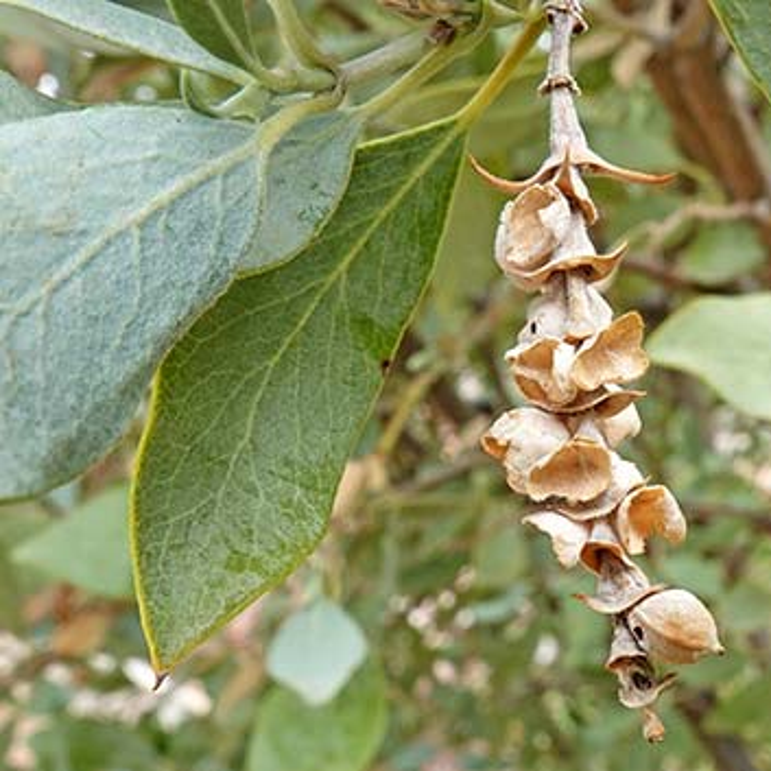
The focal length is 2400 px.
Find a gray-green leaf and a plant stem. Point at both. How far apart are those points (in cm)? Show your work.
Gray-green leaf: at (282, 398), depth ≈ 23.9 cm
Plant stem: at (503, 70), depth ≈ 24.4 cm
Gap in the image plane ≈ 4.0 cm
Depth gap = 24.4 − 23.9 = 0.5 cm
Straight-line distance = √(gap in the image plane² + depth gap²) = √(4.0² + 0.5²) = 4.0 cm
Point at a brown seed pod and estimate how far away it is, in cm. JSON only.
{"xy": [673, 627], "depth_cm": 19.7}
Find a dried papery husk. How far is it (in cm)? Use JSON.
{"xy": [568, 182], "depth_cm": 21.2}
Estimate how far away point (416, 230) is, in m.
0.255
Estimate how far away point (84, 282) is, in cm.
20.8
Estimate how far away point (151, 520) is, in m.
0.228
